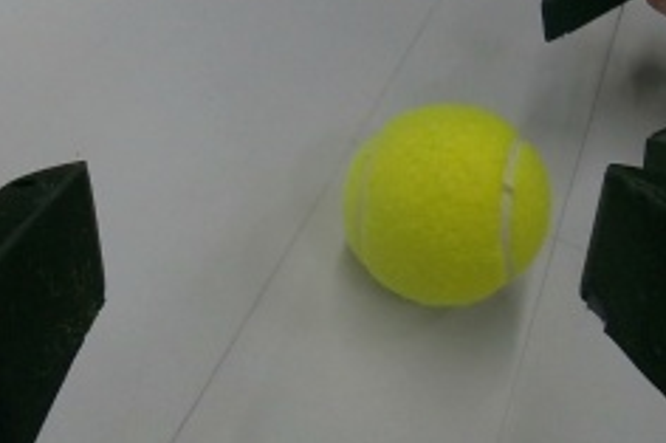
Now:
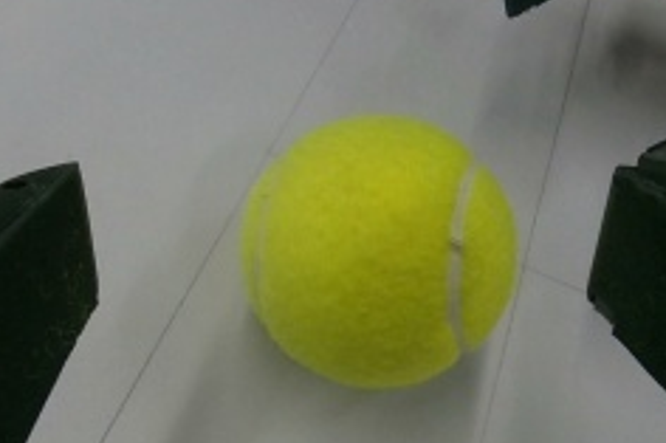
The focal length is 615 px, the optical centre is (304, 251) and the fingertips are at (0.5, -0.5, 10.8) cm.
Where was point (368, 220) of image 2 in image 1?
[446, 168]
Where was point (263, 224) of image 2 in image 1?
[366, 175]
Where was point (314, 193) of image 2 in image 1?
[407, 151]
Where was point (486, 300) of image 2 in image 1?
[529, 232]
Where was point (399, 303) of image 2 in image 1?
[466, 226]
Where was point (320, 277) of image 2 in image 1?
[409, 208]
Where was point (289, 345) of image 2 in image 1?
[379, 266]
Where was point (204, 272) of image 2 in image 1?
[305, 226]
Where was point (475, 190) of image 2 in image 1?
[522, 153]
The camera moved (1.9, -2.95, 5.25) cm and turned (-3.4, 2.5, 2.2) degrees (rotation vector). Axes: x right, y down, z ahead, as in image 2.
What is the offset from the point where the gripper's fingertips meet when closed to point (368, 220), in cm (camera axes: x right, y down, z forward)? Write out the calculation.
In image 1: (446, 168)
Lens distortion: small
Without the rotation = (446, 168) rotated by (3.4, -2.5, -2.2) degrees = (415, 127)
Shift in y = 127 − 220 = -93 px
Pixels from centre = 127 − 251 = -124 px
Depth = (focal length × move down − pixels from centre × move ahead) ÷ shift = (615 × (-2.95) − (-124) × 5.25) ÷ (-93) = (-1814.25 − (-651)) ÷ (-93) = -1163.25 ÷ (-93) = 12.5 cm
Right of the camera = (x − centre x) × depth ÷ focal length = (368 − 304) × 12.5 ÷ 615 = 1.3 cm
Down from the camera = (y − centre y) × depth ÷ focal length = (220 − 251) × 12.5 ÷ 615 = -0.6 cm
From the fingertips = (right, down, depth) − fingertips = (1.3, -0.6, 12.5) − (0.5, -0.5, 10.8) = (0.8, -0.1, 1.7) cm
Between the fingers? no
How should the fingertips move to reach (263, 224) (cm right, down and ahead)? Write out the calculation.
In image 1: (366, 175)
Lens distortion: small
Without the rotation = (366, 175) rotated by (3.4, -2.5, -2.2) degrees = (336, 136)
Shift in y = 136 − 224 = -88 px
Pixels from centre = 136 − 251 = -115 px
Depth = (focal length × move down − pixels from centre × move ahead) ÷ shift = (615 × (-2.95) − (-115) × 5.25) ÷ (-88) = (-1814.25 − (-603.75)) ÷ (-88) = -1210.5 ÷ (-88) = 13.8 cm
Right of the camera = (x − centre x) × depth ÷ focal length = (263 − 304) × 13.8 ÷ 615 = -0.9 cm
Down from the camera = (y − centre y) × depth ÷ focal length = (224 − 251) × 13.8 ÷ 615 = -0.6 cm
From the fingertips = (right, down, depth) − fingertips = (-0.9, -0.6, 13.8) − (0.5, -0.5, 10.8) = (-1.4, -0.1, 3.0) cm
Between the fingers? no
